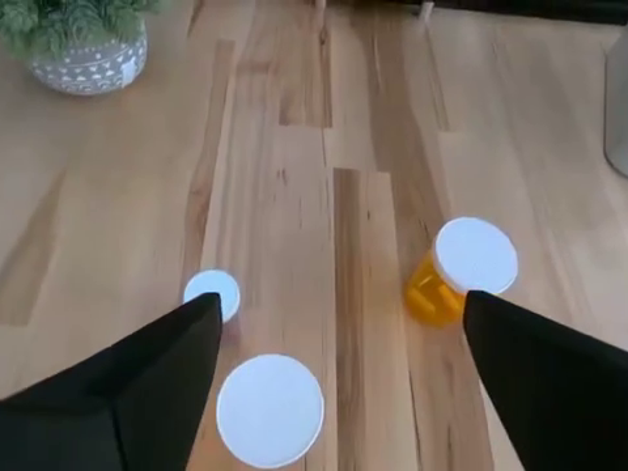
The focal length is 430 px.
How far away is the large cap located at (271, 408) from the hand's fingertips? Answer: 90 mm
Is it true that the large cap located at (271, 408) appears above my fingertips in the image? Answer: no
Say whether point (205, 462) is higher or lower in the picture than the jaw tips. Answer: lower
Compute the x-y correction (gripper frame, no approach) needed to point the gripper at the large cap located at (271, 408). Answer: 26 mm to the left, 74 mm down
